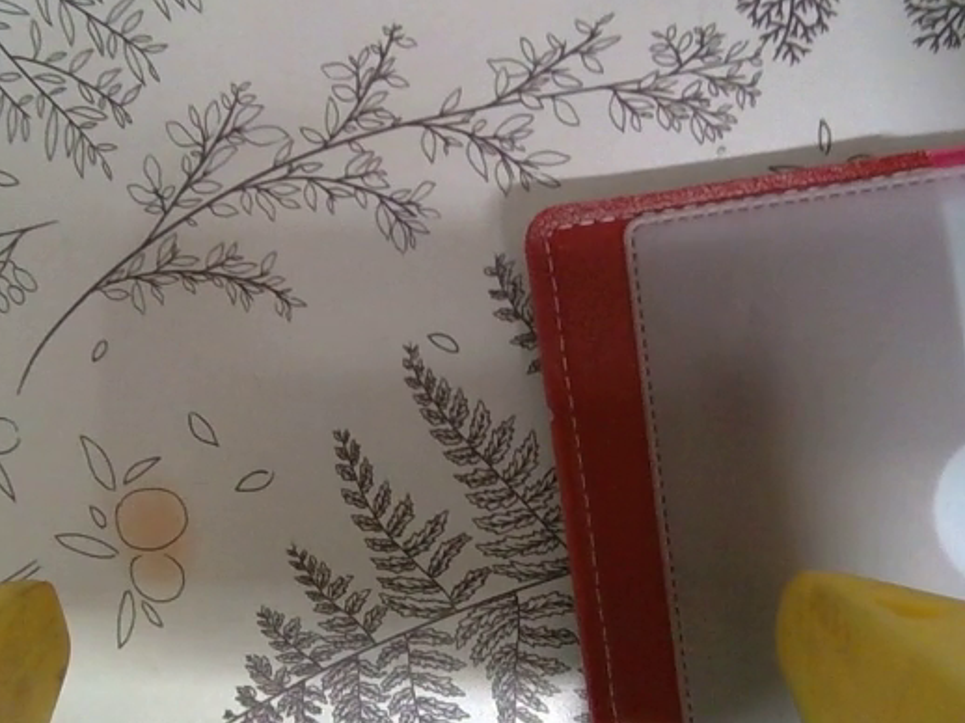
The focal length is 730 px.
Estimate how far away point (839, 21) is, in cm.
10.8
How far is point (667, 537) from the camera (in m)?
0.11
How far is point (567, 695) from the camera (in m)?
0.12
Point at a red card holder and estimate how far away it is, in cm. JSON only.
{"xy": [585, 295], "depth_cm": 10.7}
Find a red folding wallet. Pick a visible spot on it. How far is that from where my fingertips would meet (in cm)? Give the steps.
Where the fingertips would meet: pixel (422, 609), depth ≈ 9.4 cm
Red folding wallet: pixel (835, 250), depth ≈ 10.4 cm
Forward = object depth - fingertip depth = 10.4 - 9.4 = 1.0 cm
Right of the fingertips ≈ 6.0 cm
Down from the fingertips ≈ -4.8 cm
Distance = √(forward² + right² + down²) = √(1.0² + 6.0² + (-4.8)²) = 7.7 cm
